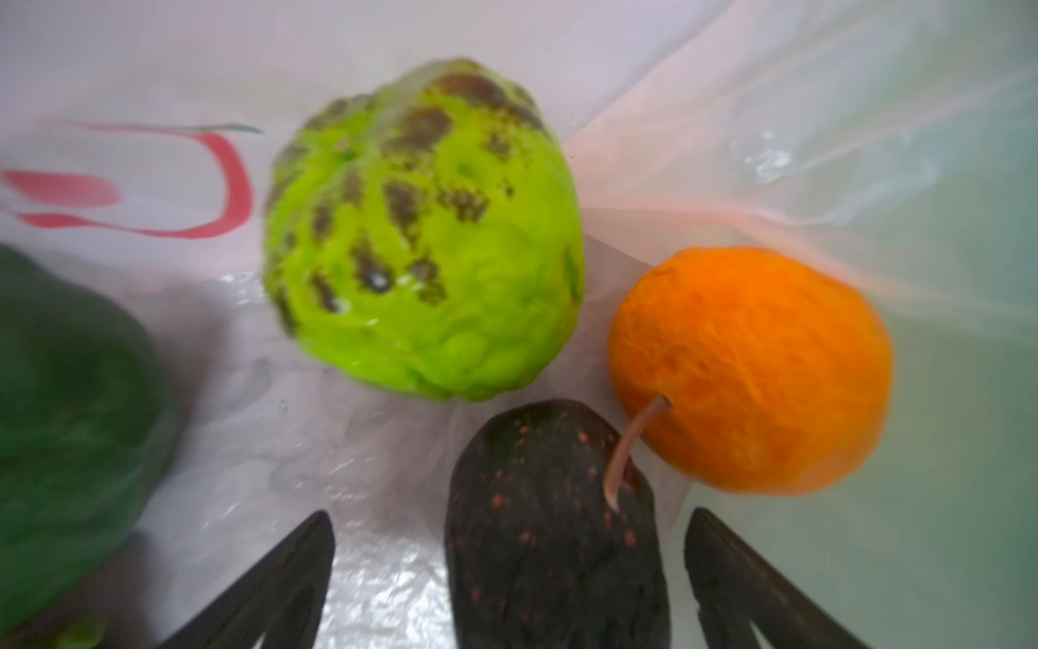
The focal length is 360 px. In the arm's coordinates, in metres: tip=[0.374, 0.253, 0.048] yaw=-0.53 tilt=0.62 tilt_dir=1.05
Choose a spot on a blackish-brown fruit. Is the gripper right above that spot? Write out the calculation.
Blackish-brown fruit: pixel (550, 561)
Spot straight below the gripper: (507, 529)
Error right in the image: about 0.008 m
Error up in the image: about 0.004 m
Image right, in the arm's axes = (cos(yaw), sin(yaw)) = (cos(-0.53), sin(-0.53)) = (0.863, -0.506)
Image up, in the arm's axes = (-sin(yaw), cos(yaw)) = (0.506, 0.863)
Move = error right * image right + error up * image up = 0.008 * (0.863, -0.506) + 0.004 * (0.506, 0.863) = (0.009, -0.001) m
Target = tip + move = (0.374, 0.253) + (0.009, -0.001) = (0.383, 0.252) m
Distance to move = sqrt(0.009^2 + (-0.001)^2) = 0.009 m
Lined up (within 0.02 m)? 0.009 < 0.02, so yes
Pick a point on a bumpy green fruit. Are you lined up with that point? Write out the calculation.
Bumpy green fruit: pixel (428, 236)
Spot straight below the gripper: (507, 529)
Error right in the image: about -0.013 m
Error up in the image: about 0.057 m
Image right, in the arm's axes = (cos(yaw), sin(yaw)) = (cos(-0.53), sin(-0.53)) = (0.863, -0.506)
Image up, in the arm's axes = (-sin(yaw), cos(yaw)) = (0.506, 0.863)
Move = error right * image right + error up * image up = -0.013 * (0.863, -0.506) + 0.057 * (0.506, 0.863) = (0.018, 0.056) m
Target = tip + move = (0.374, 0.253) + (0.018, 0.056) = (0.392, 0.309) m
Distance to move = sqrt(0.018^2 + 0.056^2) = 0.059 m
Lined up (within 0.02 m)? 0.059 >= 0.02, so no
